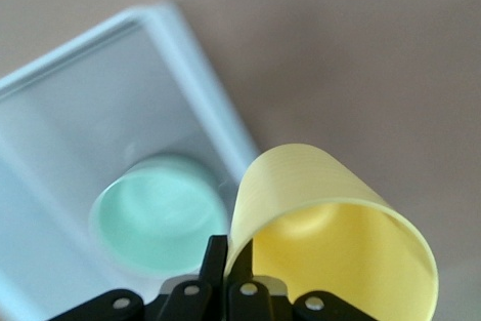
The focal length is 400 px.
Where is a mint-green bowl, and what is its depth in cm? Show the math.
Position in the image: (155, 211)
Endpoints: (122, 265), (201, 165)
Size in pixels = sqrt((201 - 122)^2 + (265 - 165)^2) = 127 px
True size ≈ 13.6 cm
Depth = focal length * true size / size in pixels = 400 * 13.6 / 127 = 42.8 cm
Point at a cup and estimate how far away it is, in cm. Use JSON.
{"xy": [334, 238], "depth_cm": 21.0}
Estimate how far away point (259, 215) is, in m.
0.14
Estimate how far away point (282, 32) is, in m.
0.34
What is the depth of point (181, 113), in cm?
37.2
